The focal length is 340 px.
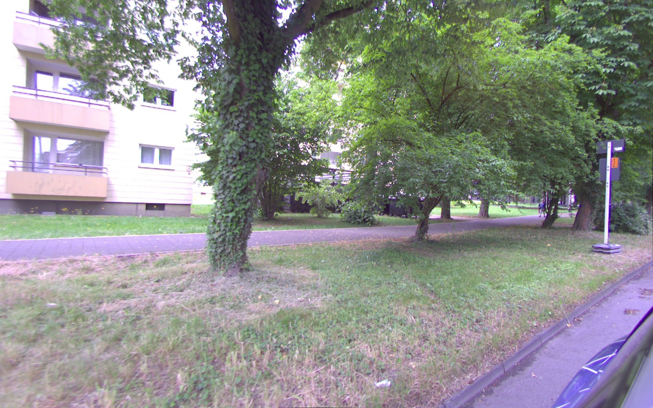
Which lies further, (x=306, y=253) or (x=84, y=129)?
(x=84, y=129)

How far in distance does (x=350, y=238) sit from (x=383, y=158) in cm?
376

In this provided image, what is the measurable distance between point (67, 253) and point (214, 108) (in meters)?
4.38

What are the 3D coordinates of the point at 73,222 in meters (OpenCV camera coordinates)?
(-8.18, 0.72, 11.12)

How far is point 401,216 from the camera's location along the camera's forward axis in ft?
67.7

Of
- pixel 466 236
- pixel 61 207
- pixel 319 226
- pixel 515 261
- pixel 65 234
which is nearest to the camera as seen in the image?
pixel 515 261

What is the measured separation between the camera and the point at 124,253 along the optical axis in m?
6.44

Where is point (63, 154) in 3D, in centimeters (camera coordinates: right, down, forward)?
(-1113, -189, 1450)

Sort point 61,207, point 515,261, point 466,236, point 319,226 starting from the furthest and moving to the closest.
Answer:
point 61,207, point 319,226, point 466,236, point 515,261

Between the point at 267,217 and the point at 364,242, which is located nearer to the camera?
the point at 364,242

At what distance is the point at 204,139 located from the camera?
4.49m

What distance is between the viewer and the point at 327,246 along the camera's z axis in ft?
26.7

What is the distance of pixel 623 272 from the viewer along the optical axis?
6.93 m

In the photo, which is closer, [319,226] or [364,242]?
[364,242]

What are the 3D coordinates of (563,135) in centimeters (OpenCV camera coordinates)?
(616, -159, 863)

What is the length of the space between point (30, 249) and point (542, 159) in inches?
453

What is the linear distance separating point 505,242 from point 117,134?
15535 mm

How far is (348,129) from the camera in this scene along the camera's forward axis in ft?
29.6

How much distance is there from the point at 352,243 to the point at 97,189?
35.7 feet

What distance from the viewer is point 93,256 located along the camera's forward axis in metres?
6.06

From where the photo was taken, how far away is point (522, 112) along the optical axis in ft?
26.3

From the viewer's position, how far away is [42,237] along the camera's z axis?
784cm

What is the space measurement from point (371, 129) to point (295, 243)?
3466mm
